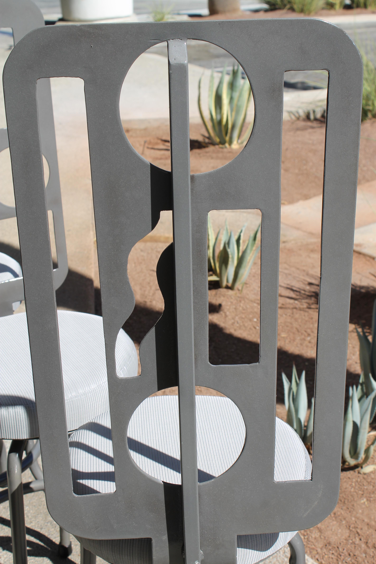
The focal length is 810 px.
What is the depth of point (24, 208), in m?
2.026
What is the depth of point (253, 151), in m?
2.028
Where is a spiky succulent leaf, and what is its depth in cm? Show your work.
Pixel: (220, 105)
Edges: (221, 144), (225, 65)
Apparent span = √((225 − 221)² + (144 − 65)²) = 79 px
True span ≈ 46.0 cm
Distance from the camera = focal length × true span / apparent span = 810 × 46.0 / 79 = 471.6 cm
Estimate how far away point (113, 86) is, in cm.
201.3
